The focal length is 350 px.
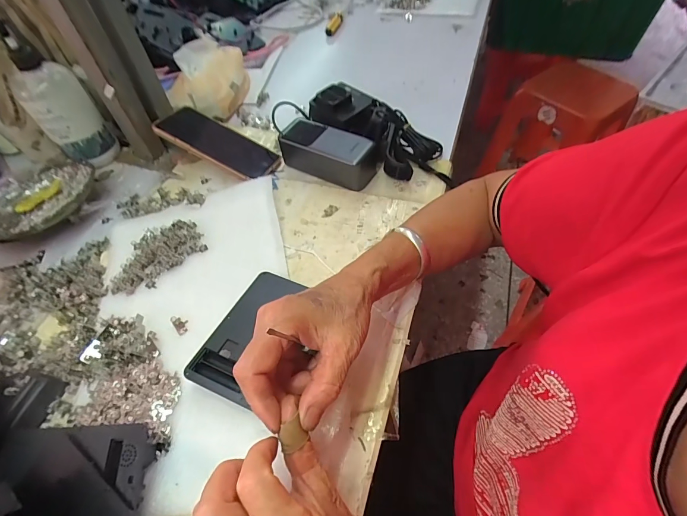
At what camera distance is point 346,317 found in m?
0.249

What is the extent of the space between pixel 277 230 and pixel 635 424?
0.358 meters

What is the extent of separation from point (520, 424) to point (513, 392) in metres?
0.024

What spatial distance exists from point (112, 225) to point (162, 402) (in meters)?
0.257

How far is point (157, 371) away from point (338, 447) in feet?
0.601

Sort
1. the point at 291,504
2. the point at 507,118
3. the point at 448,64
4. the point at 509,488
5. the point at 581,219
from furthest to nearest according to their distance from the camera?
the point at 507,118
the point at 448,64
the point at 509,488
the point at 581,219
the point at 291,504

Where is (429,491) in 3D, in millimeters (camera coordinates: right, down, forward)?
(108, 291, 438)

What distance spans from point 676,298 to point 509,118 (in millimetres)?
1246

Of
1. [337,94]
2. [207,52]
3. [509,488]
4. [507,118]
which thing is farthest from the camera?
[507,118]

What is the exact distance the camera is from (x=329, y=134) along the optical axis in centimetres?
48.4

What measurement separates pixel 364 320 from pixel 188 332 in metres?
0.201

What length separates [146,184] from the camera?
491 mm

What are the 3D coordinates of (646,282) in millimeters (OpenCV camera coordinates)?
(175, 14, 203)

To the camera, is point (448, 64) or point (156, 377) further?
point (448, 64)

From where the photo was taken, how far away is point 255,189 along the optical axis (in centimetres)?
45.3

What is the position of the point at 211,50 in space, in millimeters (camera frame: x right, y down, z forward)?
(-219, -344, 584)

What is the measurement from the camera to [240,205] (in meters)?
0.442

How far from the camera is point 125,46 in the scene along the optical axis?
1.413 ft

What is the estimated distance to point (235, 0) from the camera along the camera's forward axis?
828 millimetres

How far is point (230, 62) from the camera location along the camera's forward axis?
0.602 metres

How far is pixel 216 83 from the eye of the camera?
22.38 inches

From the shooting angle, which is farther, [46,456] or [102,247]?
[102,247]

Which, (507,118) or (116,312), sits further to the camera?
(507,118)
